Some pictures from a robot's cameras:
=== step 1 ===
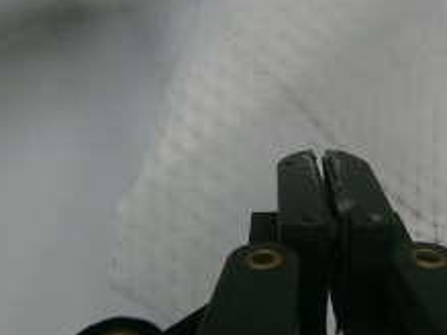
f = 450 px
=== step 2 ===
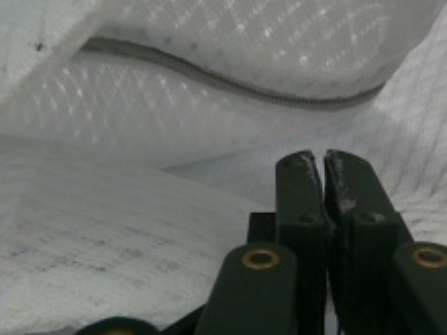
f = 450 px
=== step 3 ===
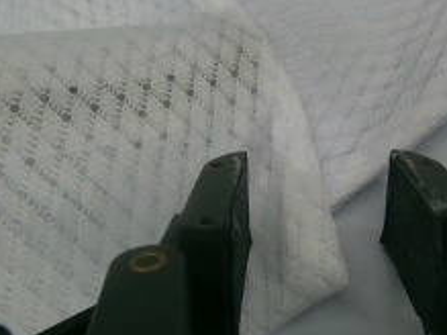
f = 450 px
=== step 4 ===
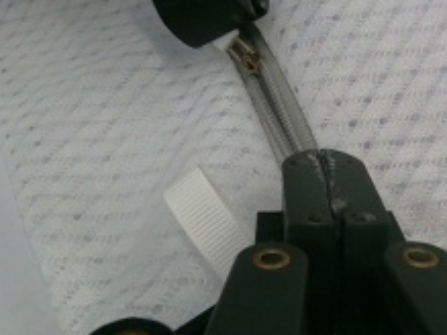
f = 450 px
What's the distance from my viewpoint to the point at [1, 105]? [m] 0.162 m
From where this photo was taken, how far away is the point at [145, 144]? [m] 0.136 m
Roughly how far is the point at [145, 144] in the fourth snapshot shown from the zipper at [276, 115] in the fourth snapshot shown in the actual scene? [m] 0.040 m
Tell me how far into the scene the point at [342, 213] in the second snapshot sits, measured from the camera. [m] 0.077 m
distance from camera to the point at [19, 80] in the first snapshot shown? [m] 0.296 m
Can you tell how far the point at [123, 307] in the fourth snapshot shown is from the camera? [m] 0.109 m
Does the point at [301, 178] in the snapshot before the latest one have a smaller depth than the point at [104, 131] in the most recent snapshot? yes
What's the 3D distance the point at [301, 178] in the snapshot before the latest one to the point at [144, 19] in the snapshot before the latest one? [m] 0.086 m
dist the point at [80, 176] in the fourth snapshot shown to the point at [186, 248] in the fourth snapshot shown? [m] 0.043 m
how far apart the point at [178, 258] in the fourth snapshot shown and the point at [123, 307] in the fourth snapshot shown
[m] 0.017 m
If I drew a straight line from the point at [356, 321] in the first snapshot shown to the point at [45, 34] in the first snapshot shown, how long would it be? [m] 0.297 m
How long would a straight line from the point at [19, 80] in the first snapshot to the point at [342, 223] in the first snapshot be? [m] 0.269 m
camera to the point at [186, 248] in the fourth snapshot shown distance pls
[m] 0.116 m
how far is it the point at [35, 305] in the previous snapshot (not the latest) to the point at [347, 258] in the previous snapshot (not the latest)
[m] 0.074 m
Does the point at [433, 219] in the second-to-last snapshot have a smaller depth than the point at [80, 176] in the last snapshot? yes
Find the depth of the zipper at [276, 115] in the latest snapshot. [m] 0.125 m
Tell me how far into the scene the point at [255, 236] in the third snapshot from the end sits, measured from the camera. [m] 0.085 m
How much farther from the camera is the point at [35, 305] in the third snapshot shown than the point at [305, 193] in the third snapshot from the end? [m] 0.021 m
